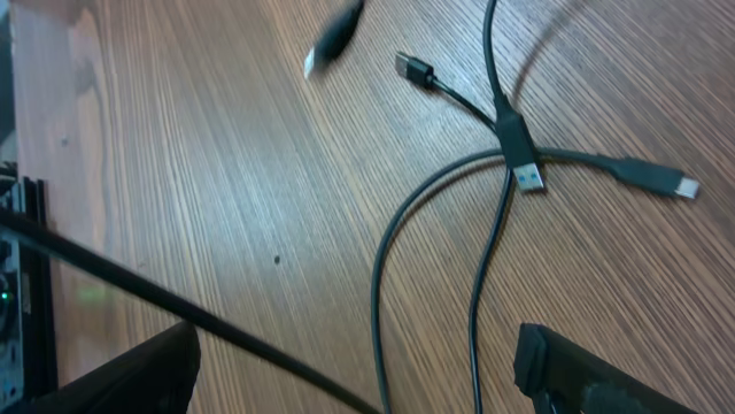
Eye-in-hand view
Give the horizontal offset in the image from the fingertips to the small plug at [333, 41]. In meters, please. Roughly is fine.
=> left by 0.02
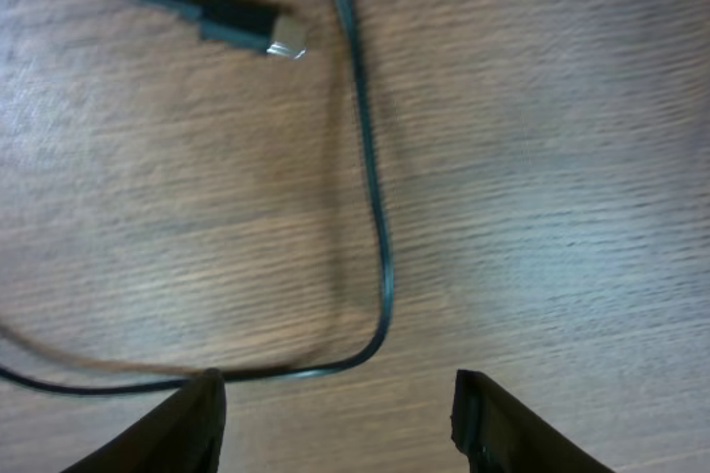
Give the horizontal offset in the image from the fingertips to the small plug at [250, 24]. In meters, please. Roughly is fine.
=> left by 0.02
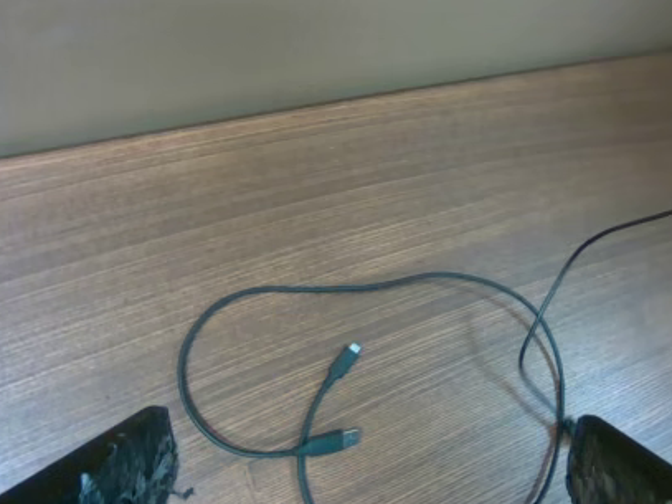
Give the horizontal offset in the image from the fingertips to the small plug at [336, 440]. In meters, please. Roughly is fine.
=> left by 0.03
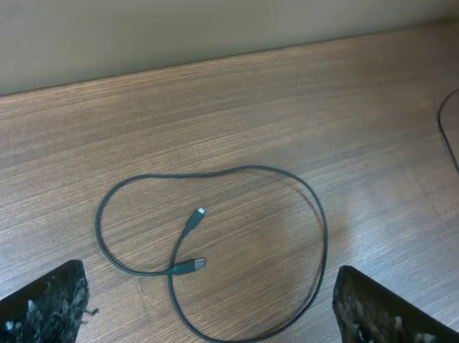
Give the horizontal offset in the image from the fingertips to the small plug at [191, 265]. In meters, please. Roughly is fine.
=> left by 0.03
